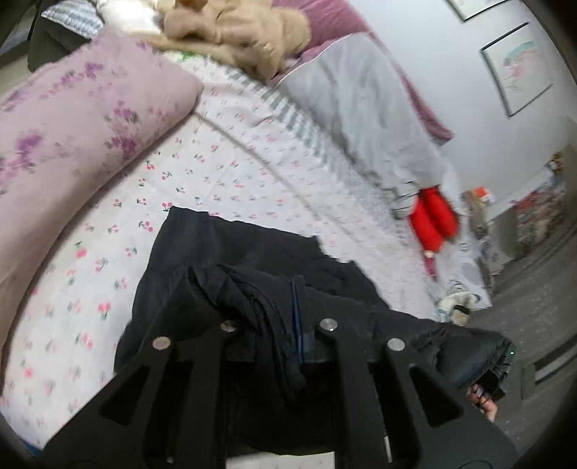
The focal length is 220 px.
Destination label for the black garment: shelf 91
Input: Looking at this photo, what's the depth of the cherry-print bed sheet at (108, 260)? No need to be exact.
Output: It's roughly 0.17 m from the lens.
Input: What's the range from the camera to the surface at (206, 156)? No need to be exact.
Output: Depth: 0.32 m.
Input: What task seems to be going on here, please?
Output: Handling or folding dark clothing
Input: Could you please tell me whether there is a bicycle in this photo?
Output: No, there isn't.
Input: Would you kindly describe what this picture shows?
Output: A dark gripper is over a piece of black clothing on a bed with a small red print on its white sheet, with pillows and other fabrics around it.
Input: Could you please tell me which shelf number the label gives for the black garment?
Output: The label gives shelf 91.
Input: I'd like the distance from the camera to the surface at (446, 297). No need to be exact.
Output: Estimated at 0.88 m.
